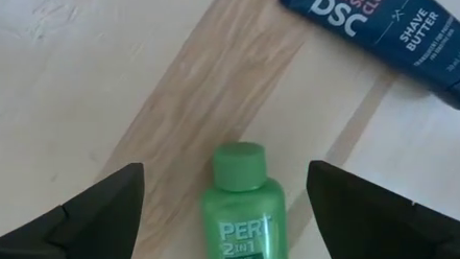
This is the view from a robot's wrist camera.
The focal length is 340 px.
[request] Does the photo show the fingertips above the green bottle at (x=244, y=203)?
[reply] Yes.
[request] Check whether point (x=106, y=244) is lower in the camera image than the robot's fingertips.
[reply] Yes.
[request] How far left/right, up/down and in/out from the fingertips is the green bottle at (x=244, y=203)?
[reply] Right: 0.008 meters, down: 0.027 meters, forward: 0.022 meters.
